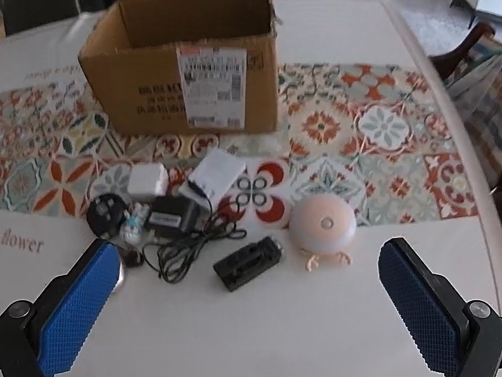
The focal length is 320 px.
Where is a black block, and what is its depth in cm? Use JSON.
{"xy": [247, 264], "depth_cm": 29.2}
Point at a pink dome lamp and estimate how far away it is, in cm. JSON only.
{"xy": [322, 227], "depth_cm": 30.7}
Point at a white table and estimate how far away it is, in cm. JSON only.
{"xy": [244, 365], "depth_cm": 25.9}
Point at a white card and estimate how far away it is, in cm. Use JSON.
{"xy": [218, 173], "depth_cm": 37.7}
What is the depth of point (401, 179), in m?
0.368
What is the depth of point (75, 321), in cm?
7.2
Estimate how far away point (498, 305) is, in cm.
25.0
